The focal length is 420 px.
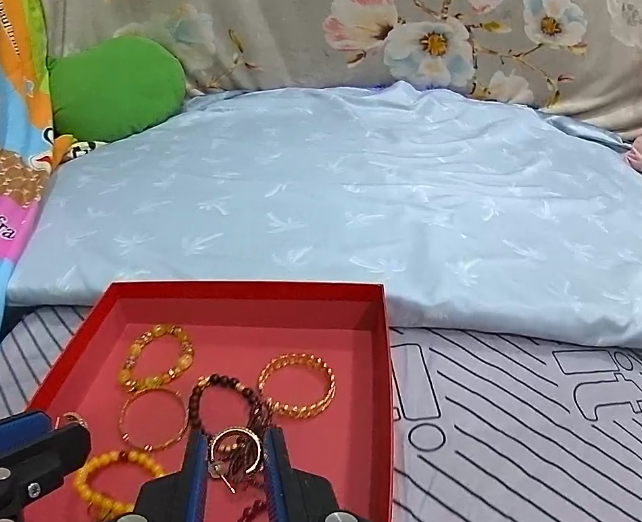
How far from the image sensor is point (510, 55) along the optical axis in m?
0.868

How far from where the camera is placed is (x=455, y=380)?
0.994 feet

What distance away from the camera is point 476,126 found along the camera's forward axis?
80.2cm

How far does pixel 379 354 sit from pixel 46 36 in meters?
0.998

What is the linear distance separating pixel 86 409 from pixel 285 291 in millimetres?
187

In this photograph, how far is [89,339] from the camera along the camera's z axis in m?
0.299

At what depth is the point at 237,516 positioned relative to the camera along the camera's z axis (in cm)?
21.0

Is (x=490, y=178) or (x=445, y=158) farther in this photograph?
(x=445, y=158)

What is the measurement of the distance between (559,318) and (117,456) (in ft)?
1.221

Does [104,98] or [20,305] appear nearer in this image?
[20,305]

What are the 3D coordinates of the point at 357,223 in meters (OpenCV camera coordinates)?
(0.039, -0.040, 0.443)

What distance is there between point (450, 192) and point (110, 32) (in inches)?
36.82

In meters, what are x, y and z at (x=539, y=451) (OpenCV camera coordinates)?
(0.161, 0.121, 0.244)

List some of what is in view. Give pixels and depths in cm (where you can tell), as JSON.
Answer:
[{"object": "sheet", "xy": [573, 462], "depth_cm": 23.4}, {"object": "tray", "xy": [380, 429]}, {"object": "ring", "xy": [235, 452]}]

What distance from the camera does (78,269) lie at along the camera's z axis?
37.8cm

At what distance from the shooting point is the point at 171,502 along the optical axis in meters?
0.074

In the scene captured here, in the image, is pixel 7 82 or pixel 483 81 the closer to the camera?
pixel 7 82

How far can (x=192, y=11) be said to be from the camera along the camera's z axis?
87.2 cm
